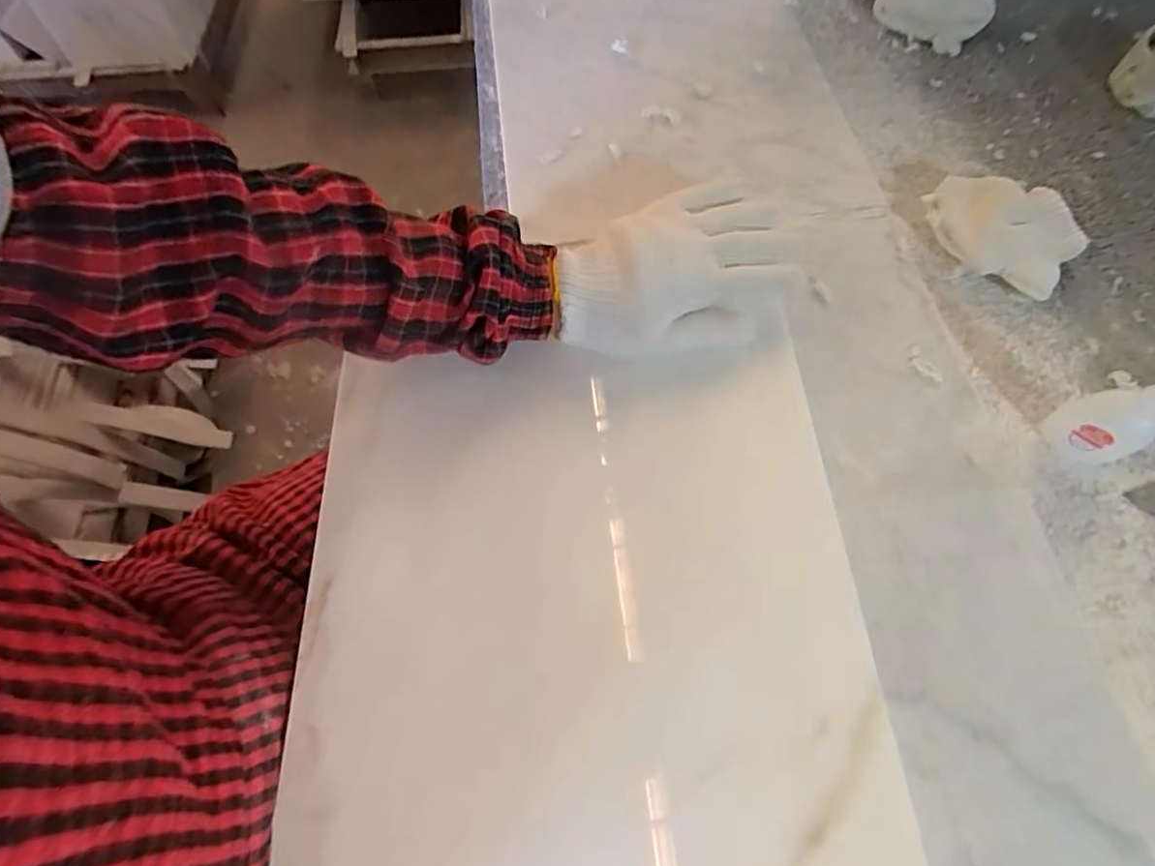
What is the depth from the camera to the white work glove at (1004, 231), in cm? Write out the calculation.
Opposite edges: (926, 194), (1075, 258)
True size across the view ≈ 12.3 cm
Size in pixels = sqrt((1075 - 926)^2 + (258 - 194)^2) = 162 px
Focal length ≈ 580 px
Depth = focal length * true size / size in pixels = 580 * 12.3 / 162 = 44.0 cm
